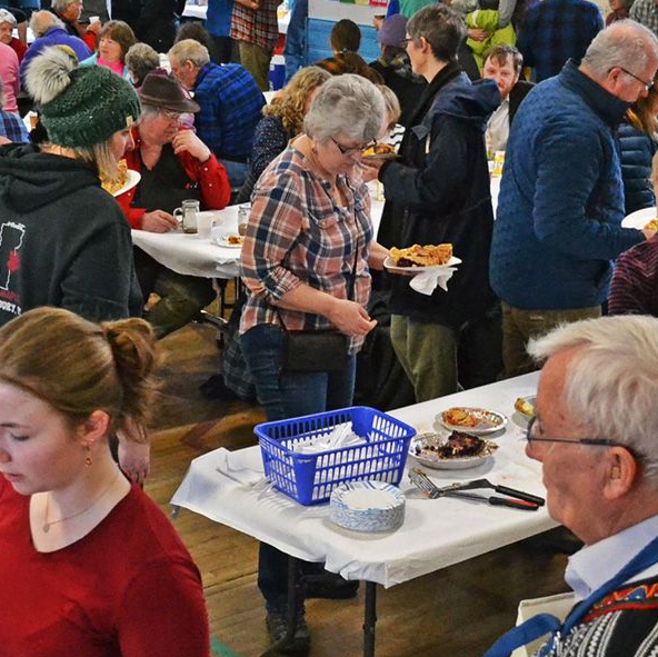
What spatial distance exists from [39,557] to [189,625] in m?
0.24

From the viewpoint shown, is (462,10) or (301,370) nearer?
(301,370)

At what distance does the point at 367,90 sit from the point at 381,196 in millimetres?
2829

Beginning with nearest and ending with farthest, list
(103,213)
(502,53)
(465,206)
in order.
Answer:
(103,213), (465,206), (502,53)

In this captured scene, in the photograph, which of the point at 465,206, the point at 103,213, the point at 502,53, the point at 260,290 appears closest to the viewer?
the point at 103,213

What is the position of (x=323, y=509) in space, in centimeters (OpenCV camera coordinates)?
(-1, 42, 322)

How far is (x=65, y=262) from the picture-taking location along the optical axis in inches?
123

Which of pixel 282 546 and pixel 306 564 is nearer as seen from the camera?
pixel 282 546

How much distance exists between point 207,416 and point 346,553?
9.28 ft

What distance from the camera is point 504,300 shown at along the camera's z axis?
4.30 metres

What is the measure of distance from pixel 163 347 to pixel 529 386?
9.67 ft

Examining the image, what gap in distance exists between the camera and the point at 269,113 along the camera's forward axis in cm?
546

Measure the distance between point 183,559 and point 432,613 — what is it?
2.48 metres

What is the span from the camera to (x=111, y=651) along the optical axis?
71.7 inches

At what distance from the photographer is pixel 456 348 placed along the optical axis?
15.0 ft

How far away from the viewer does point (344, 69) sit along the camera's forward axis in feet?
19.8

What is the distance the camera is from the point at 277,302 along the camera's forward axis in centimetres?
364

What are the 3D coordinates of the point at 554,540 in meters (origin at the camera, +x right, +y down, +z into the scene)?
(0.75, 0.71, 4.65)

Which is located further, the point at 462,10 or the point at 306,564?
the point at 462,10

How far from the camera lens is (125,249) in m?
3.18

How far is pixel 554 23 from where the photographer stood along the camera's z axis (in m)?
8.48

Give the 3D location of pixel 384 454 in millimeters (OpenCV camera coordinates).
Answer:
(129, 295, 3290)

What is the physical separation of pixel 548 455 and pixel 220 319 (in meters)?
4.71
